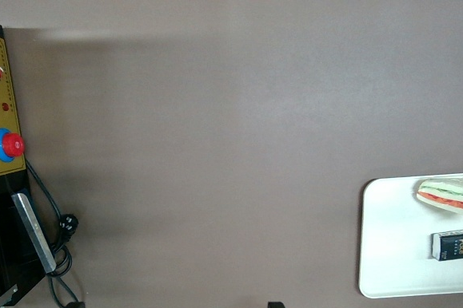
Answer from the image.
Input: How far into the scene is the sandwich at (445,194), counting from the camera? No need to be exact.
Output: 0.57 m.
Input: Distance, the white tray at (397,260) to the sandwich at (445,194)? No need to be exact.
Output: 0.16 m.
